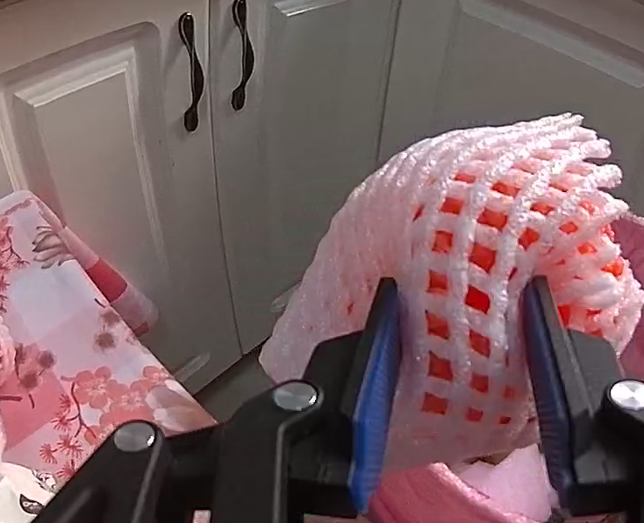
depth to point <461, 386> (cm) = 11.3
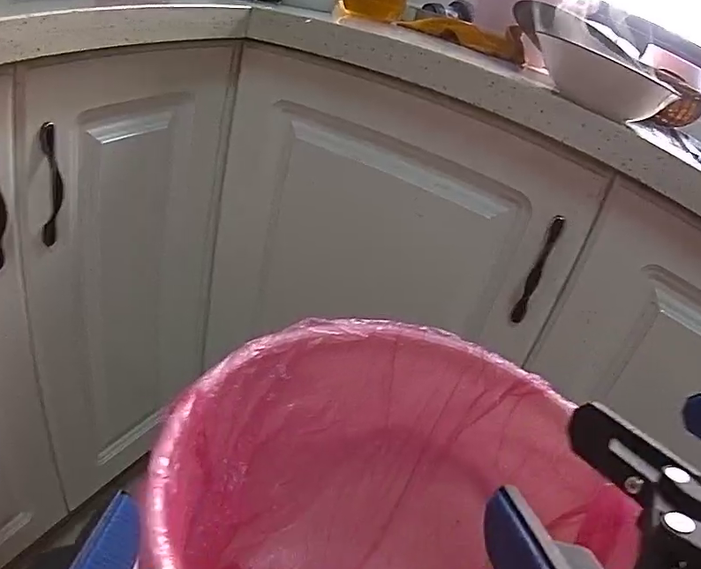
depth to point <287, 459> (cm) = 32.1
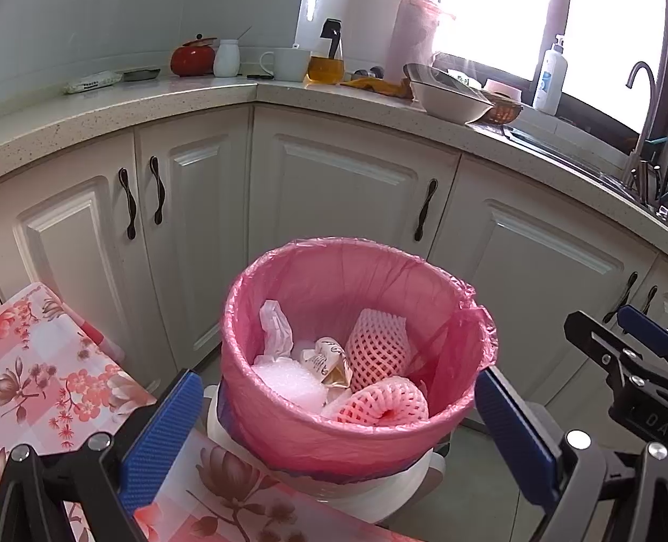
depth to point <224, 497> (cm) = 19.2
